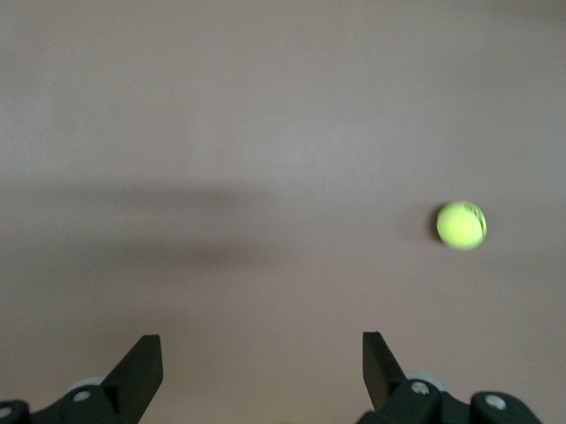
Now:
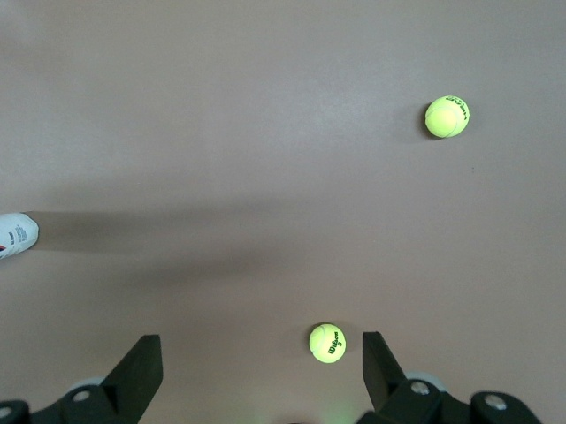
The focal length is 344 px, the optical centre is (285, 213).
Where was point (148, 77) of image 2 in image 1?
[130, 116]
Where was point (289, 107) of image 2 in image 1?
[290, 180]
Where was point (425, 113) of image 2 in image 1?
[437, 214]
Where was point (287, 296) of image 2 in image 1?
[250, 390]
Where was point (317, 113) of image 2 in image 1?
[320, 193]
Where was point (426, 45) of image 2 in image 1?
[449, 142]
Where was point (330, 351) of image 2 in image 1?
out of view
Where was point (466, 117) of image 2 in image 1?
[483, 232]
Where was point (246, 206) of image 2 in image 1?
[220, 282]
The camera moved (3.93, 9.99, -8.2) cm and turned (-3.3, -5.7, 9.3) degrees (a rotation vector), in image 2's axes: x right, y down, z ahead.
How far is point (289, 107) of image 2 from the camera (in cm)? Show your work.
Same point in image 1: (290, 180)
Lens distortion: small
With the camera's turn undone = (290, 180) rotated by (3.3, 5.7, -9.3) degrees = (317, 157)
Disparity in y = 157 - 107 = 50 px
Pixels from centre = 157 - 213 = -56 px
Depth = (focal length × move down - pixels from centre × move ahead) / disparity = (344 × 9.99 - (-56) × (-8.2)) / 50 = (3436.56 - 459.2) / 50 = 2977.36 / 50 = 59.5 cm
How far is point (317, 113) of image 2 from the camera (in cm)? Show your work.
Same point in image 1: (320, 193)
Lens distortion: small
With the camera's turn undone = (320, 193) rotated by (3.3, 5.7, -9.3) degrees = (350, 164)
Disparity in y = 164 - 113 = 51 px
Pixels from centre = 164 - 213 = -49 px
Depth = (focal length × move down - pixels from centre × move ahead) / disparity = (344 × 9.99 - (-49) × (-8.2)) / 51 = (3436.56 - 401.8) / 51 = 3034.76 / 51 = 59.5 cm
